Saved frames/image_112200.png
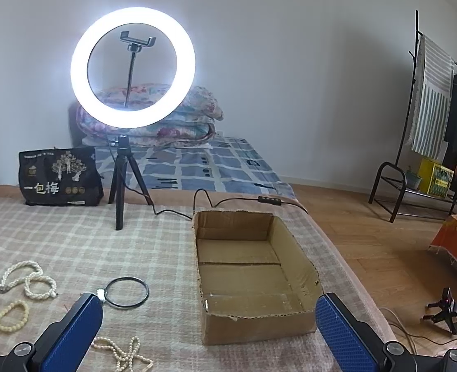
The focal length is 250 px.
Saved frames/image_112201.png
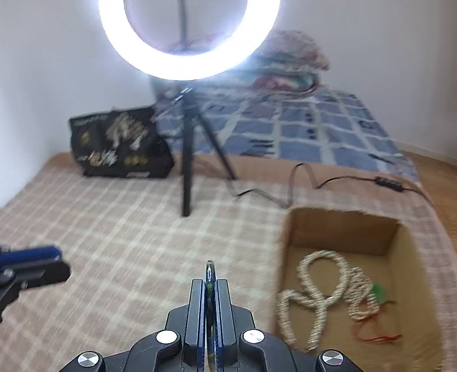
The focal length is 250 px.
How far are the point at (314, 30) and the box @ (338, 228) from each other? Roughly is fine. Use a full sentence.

A string stretched from the point at (314, 30) to the box @ (338, 228) would measure 1.37 m.

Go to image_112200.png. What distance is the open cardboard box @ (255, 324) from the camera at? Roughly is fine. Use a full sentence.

The camera's distance to the open cardboard box @ (255, 324) comes out to 0.26 m.

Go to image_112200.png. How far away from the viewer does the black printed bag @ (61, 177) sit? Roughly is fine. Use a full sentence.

The black printed bag @ (61, 177) lies at roughly 0.54 m from the camera.

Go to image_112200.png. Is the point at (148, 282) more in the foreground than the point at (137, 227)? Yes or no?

Yes

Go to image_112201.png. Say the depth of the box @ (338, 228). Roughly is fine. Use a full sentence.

The depth of the box @ (338, 228) is 0.31 m.

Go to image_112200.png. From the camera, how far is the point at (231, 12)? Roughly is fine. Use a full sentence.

The range from the camera to the point at (231, 12) is 1.44 m.

